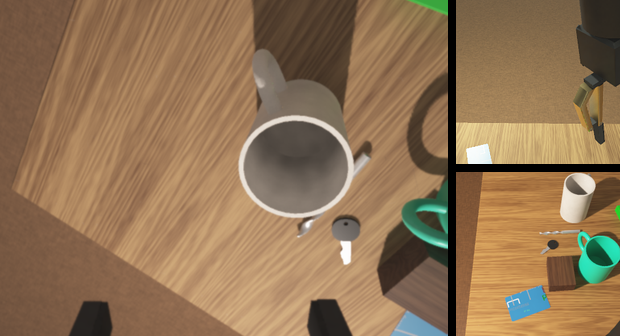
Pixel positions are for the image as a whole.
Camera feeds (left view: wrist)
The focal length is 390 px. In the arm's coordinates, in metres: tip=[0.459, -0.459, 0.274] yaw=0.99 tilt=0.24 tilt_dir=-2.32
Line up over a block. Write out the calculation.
Block: at (423, 282)
Where the gripper would land: (271, 113)
Error right in the image ≈ 0.137 m
Error up in the image ≈ -0.130 m
Image right, in the arm's axes = (cos(yaw), sin(yaw)) = (cos(0.99), sin(0.99)) = (0.549, 0.836)
Image up, in the arm's axes = (-sin(yaw), cos(yaw)) = (-0.836, 0.549)
Move = error right × image right + error up × image up = 0.137 × (0.549, 0.836) + (-0.130) × (-0.836, 0.549) = (0.184, 0.043) m
Goal = tip + move = (0.459, -0.459) + (0.184, 0.043) = (0.643, -0.416) m
Length of the move = √(0.184² + 0.043²) = 0.189 m
Lined up before moving (within 0.02 m)? 0.189 ≥ 0.02, so no
